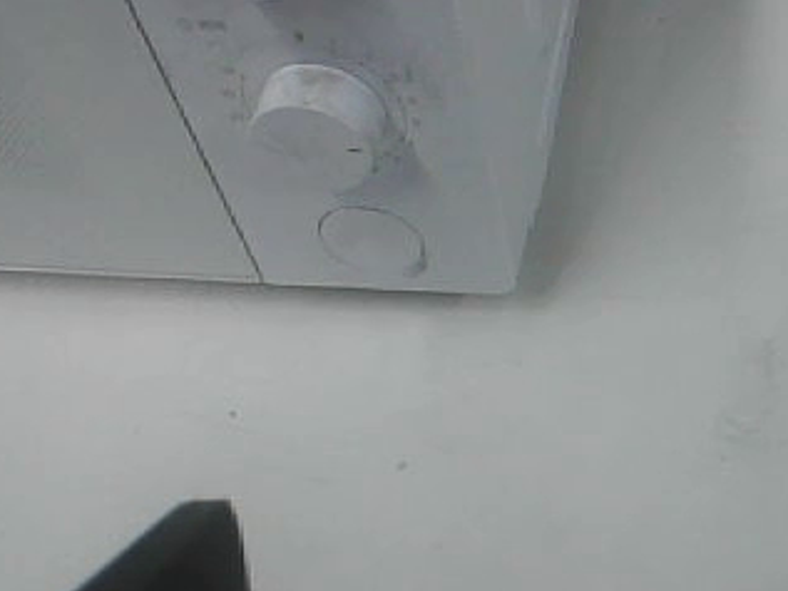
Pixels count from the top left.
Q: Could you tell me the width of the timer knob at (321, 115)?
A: 0.038 metres, roughly.
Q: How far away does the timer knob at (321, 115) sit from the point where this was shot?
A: Roughly 0.351 metres.
